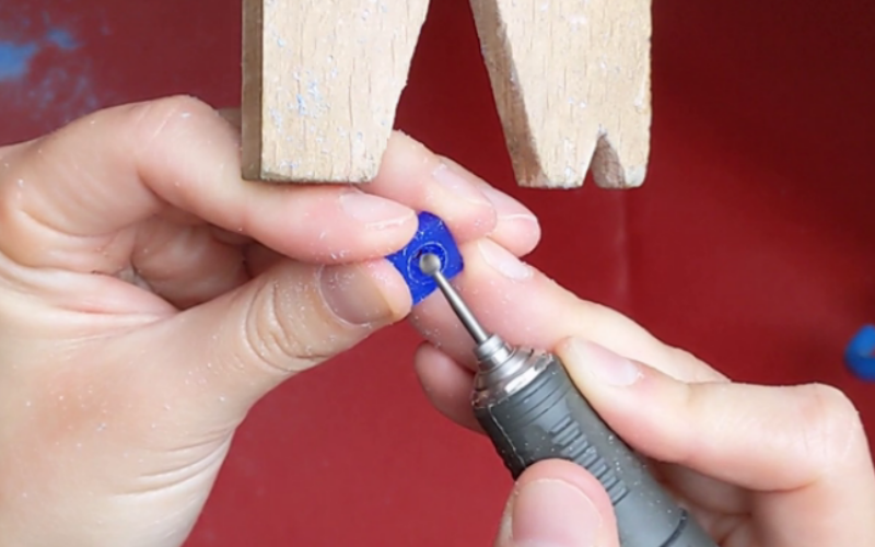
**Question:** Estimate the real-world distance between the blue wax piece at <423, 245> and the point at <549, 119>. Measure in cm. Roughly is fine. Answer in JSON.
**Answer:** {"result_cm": 4}

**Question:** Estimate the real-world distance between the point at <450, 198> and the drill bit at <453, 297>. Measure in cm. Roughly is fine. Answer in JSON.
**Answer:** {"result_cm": 2}

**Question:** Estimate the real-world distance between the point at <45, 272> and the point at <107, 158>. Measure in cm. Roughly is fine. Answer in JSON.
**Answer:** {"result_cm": 3}

